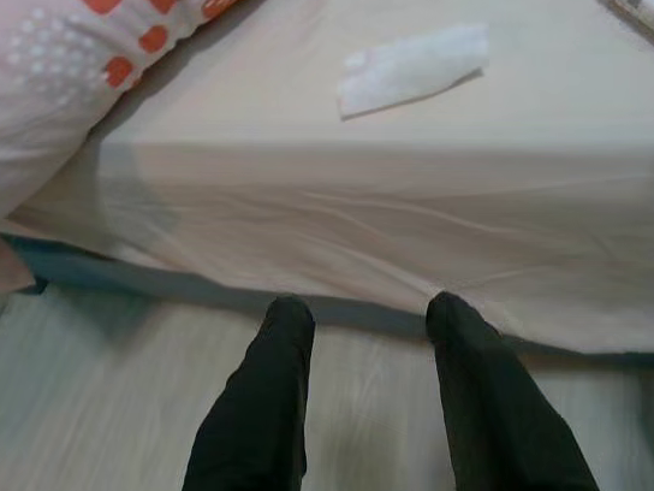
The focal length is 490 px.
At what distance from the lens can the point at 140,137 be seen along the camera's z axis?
0.390 metres

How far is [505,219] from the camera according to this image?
13.21 inches

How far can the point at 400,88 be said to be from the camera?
32.7 cm

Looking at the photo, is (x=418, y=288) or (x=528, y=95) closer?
(x=528, y=95)

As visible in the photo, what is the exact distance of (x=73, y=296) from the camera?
0.915 meters

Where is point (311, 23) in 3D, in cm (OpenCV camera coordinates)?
(-1.2, -17.4, 38.3)

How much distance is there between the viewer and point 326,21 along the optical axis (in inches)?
14.95

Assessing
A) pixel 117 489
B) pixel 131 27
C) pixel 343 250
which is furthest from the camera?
pixel 117 489

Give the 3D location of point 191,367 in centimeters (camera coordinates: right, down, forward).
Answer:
(-21.3, 19.2, 77.3)

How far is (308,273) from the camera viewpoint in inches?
18.98

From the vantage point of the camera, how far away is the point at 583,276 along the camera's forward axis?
36.3cm

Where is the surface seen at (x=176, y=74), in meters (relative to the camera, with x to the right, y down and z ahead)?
(-0.124, -0.141, 0.403)

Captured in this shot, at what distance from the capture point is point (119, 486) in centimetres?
71.8

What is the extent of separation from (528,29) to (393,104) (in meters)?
0.101

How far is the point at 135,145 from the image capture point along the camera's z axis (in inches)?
15.49

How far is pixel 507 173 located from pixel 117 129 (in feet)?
0.987

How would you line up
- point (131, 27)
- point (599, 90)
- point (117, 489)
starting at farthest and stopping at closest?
point (117, 489) > point (131, 27) > point (599, 90)

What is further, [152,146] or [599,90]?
[152,146]

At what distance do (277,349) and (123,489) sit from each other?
0.776 metres

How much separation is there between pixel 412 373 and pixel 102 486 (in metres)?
0.490

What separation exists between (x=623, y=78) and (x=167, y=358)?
0.726m

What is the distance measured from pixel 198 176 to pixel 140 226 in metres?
0.132
